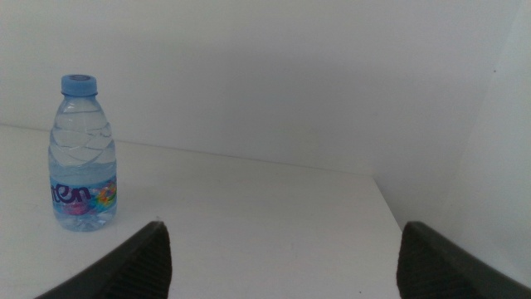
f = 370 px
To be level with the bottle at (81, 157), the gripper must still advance 251 mm.
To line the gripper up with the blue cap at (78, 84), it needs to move 188 mm left.
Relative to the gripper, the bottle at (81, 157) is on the left.
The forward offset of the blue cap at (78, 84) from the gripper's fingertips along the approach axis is 262 mm.
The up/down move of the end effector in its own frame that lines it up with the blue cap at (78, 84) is 7 mm up.
